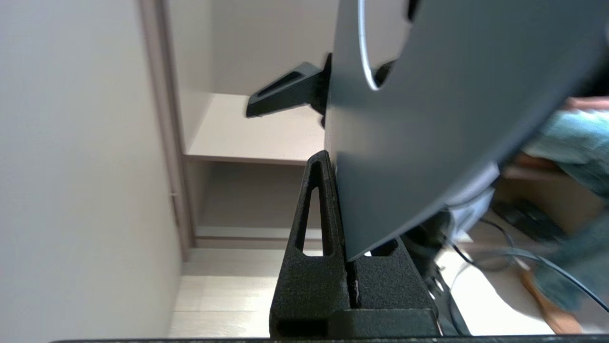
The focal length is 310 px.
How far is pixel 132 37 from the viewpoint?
2.027ft

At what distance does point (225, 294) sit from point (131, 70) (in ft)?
2.457

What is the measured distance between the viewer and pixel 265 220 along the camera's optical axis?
4.268 ft

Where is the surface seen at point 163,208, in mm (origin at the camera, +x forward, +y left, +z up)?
(843, 381, -91)

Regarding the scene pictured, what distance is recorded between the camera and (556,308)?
1063 millimetres

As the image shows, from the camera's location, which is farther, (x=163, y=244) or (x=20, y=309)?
(x=163, y=244)

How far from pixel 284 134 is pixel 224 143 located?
0.720 ft

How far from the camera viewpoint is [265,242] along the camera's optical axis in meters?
1.223

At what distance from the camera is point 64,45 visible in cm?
41.4

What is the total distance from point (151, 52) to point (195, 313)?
76.3cm

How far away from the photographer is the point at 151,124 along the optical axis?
0.736m

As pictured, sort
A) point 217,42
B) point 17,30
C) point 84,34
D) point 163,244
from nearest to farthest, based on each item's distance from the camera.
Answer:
point 17,30 → point 84,34 → point 163,244 → point 217,42

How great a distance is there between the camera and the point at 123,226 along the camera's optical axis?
59.3 cm

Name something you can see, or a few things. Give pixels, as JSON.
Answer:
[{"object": "sign", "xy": [452, 119]}]

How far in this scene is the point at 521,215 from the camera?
140.9 cm

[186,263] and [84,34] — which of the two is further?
[186,263]

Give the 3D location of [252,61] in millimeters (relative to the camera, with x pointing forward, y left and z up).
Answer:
(1215, 201, 447)

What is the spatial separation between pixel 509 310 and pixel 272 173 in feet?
3.654
